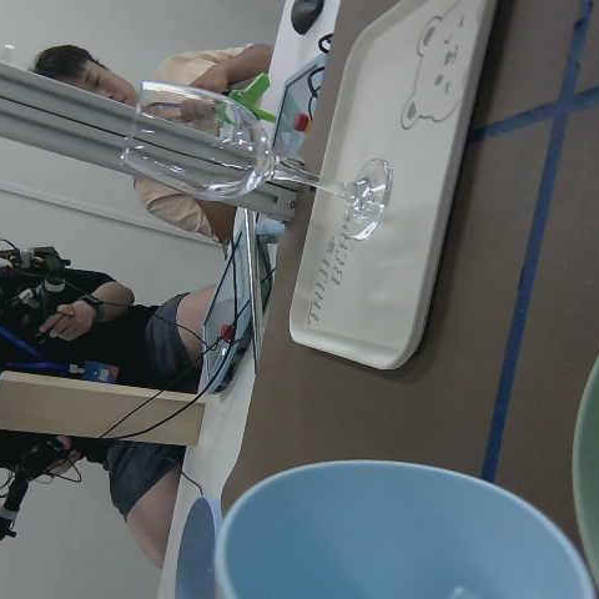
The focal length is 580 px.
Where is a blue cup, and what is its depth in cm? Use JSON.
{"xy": [452, 535], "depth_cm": 17.4}
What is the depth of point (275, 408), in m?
0.589
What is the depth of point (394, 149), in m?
0.469
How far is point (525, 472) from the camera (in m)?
0.280
